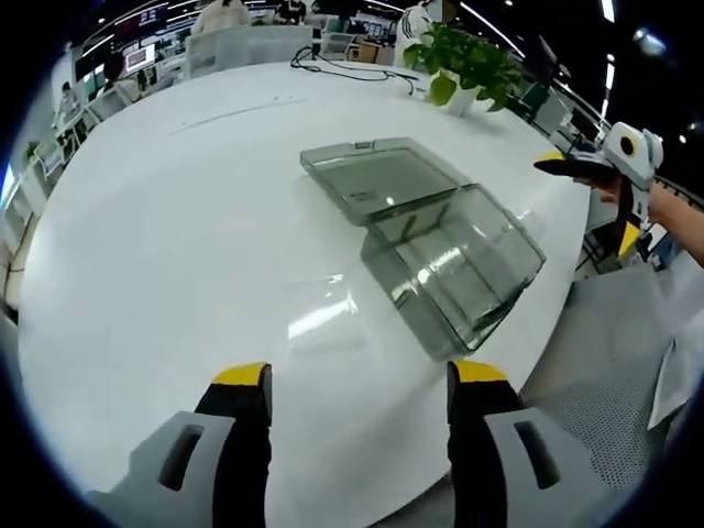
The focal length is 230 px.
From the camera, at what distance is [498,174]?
35.6 centimetres

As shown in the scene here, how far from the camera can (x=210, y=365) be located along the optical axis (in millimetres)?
124

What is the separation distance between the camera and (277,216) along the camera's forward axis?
202 millimetres

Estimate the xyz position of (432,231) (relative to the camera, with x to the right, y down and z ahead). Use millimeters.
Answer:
(77, -31, 226)

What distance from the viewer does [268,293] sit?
0.162 metres

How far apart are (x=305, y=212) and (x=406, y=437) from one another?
20.4 centimetres

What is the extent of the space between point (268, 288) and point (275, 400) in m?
0.082

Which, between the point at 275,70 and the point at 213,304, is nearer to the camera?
the point at 213,304

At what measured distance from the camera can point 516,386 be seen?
15.0cm

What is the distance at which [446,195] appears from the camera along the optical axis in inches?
7.99

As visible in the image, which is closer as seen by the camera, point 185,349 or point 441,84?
point 185,349

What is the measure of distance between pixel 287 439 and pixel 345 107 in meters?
0.498

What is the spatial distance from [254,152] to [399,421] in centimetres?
32.2

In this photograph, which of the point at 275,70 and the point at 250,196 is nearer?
the point at 250,196

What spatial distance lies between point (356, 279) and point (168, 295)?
0.158 metres

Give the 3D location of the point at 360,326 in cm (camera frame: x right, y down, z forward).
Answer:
(0.2, 4.6, 16.2)

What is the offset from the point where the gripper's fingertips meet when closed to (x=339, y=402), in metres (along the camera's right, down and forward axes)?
(-0.015, 0.032, 0.015)

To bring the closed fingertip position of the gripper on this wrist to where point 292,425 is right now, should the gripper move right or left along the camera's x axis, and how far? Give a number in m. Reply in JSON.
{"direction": "left", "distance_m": 0.045}

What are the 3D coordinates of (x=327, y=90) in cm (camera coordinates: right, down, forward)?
(-7.2, -40.8, 43.7)

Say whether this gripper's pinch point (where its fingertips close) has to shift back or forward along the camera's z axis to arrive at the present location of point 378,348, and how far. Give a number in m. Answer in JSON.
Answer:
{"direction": "forward", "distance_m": 0.040}

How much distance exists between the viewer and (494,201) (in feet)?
0.702

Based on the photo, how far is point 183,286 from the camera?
0.147m

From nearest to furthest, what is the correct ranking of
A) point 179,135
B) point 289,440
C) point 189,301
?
point 289,440 < point 189,301 < point 179,135

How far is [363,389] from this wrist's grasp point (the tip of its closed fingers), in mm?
34

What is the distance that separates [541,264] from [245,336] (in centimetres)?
26.8

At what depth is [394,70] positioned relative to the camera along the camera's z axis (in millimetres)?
791

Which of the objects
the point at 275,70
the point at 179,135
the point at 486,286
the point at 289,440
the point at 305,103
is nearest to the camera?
the point at 289,440
